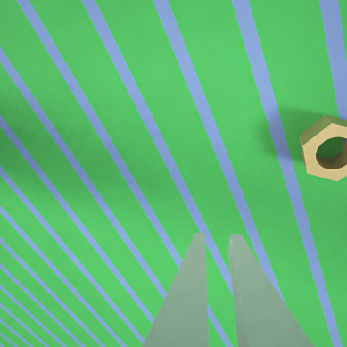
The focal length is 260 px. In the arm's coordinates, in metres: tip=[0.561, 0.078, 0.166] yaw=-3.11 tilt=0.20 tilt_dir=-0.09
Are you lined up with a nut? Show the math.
Nut: pixel (340, 160)
Spot straight below the gripper: (234, 160)
Gap right in the image ≈ 0.064 m
Gap up in the image ≈ 0.013 m
Image right, in the arm's axes = (cos(yaw), sin(yaw)) = (cos(-3.11), sin(-3.11)) = (-1.000, -0.032)
Image up, in the arm's axes = (-sin(yaw), cos(yaw)) = (0.032, -1.000)
Move = gap right · image right + gap up · image up = 0.064 · (-1.000, -0.032) + 0.013 · (0.032, -1.000) = (-0.064, -0.015) m
Target = tip + move = (0.561, 0.078) + (-0.064, -0.015) = (0.497, 0.063) m
Length of the move = √((-0.064)² + (-0.015)²) = 0.066 m
Lined up (within 0.02 m)? 0.066 ≥ 0.02, so no
